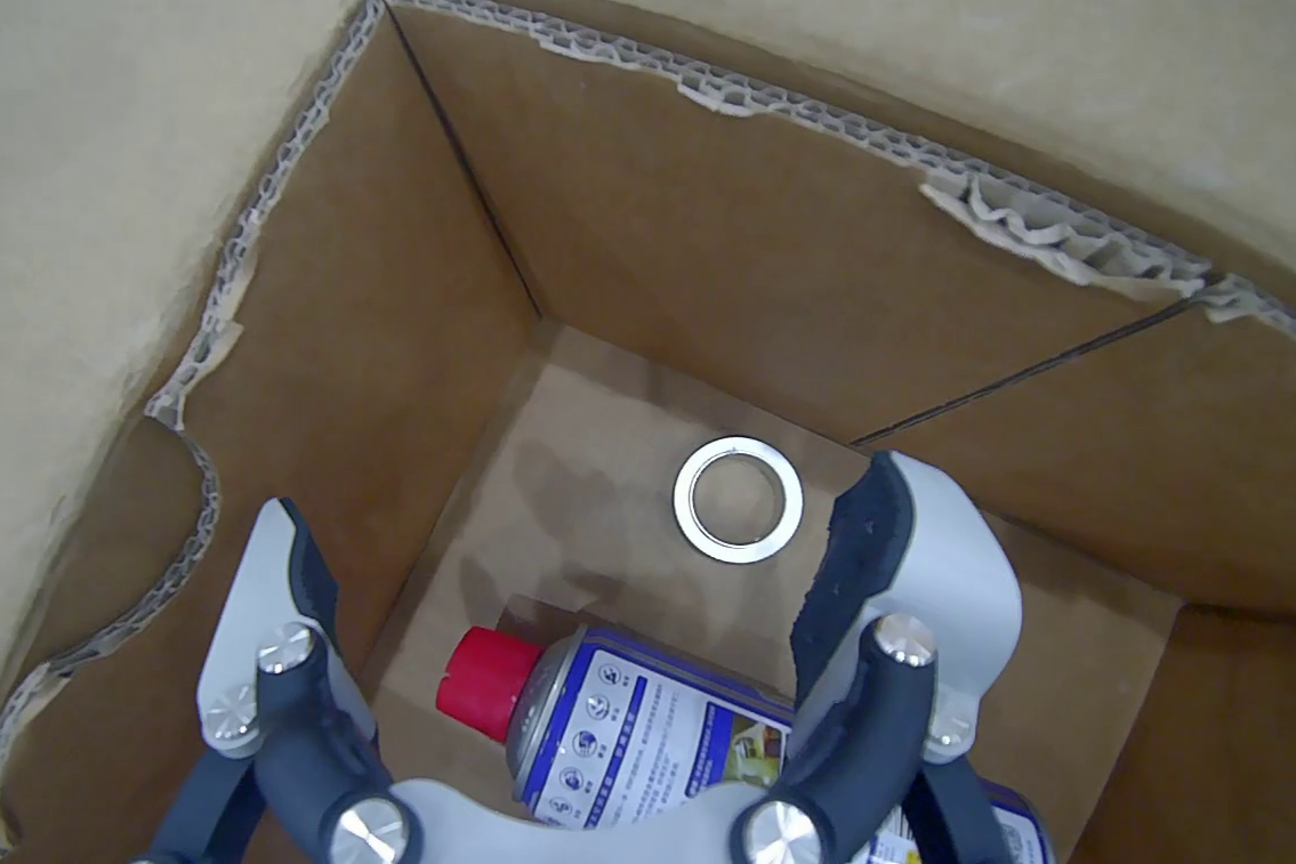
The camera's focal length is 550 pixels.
### how far and which way, in camera directions (left/right, up/down, forward/back), is the spray can at pixel (618, 725) from the red cap at pixel (486, 667)? Answer in cm. Count right and up and forward as positive. Format: JSON
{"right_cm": 4.3, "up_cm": -0.9, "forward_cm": -2.3}

### From this view, does the red cap at pixel (486, 667) appear narrower than 5.9cm? Format: JSON
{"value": true}

